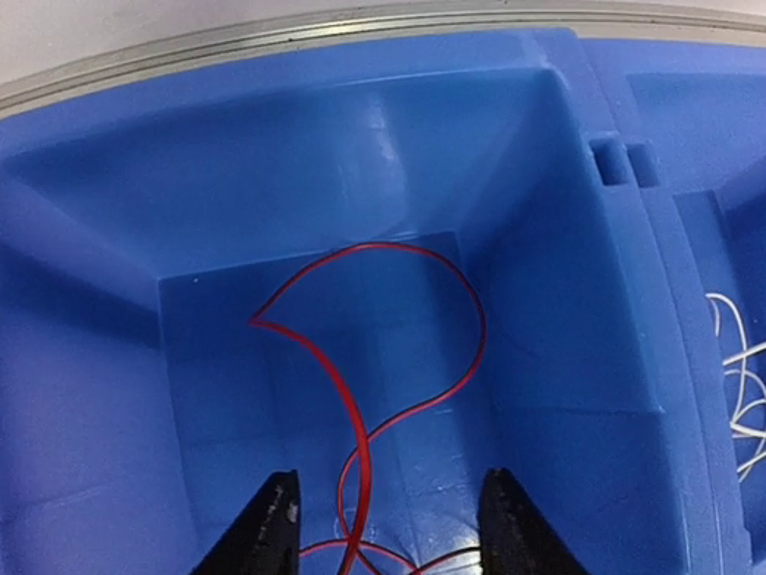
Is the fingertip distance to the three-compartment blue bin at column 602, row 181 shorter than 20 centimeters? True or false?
true

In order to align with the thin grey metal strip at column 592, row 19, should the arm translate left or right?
It's right for the thin grey metal strip at column 592, row 19.

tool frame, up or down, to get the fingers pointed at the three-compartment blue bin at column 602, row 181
In the end effector's frame, pointing straight at the three-compartment blue bin at column 602, row 181 requires the gripper to move up.

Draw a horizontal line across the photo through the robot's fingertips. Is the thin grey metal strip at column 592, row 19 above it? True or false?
True.

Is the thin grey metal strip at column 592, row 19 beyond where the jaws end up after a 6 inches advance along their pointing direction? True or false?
true

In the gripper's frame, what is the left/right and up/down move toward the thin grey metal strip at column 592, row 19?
To center the thin grey metal strip at column 592, row 19 on the tool axis, the gripper moves 13.4 centimeters to the right and 9.5 centimeters up.

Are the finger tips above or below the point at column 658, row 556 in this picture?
In the picture, the finger tips are above the point at column 658, row 556.

